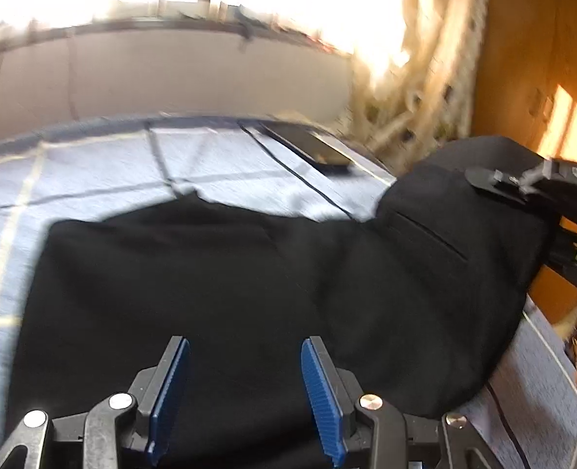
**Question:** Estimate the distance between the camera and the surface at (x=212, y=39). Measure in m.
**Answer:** Depth: 0.564m.

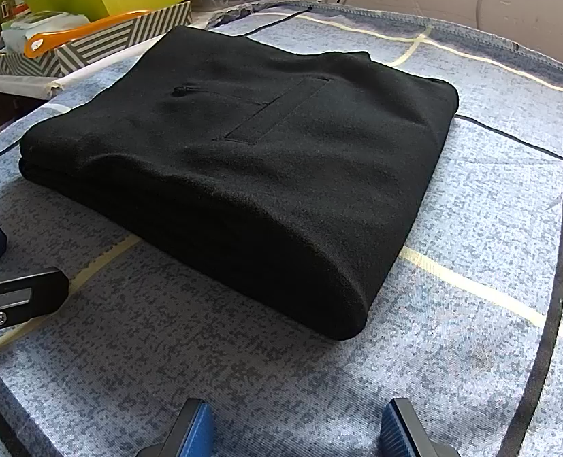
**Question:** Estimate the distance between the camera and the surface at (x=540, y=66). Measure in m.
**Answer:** Depth: 0.352m.

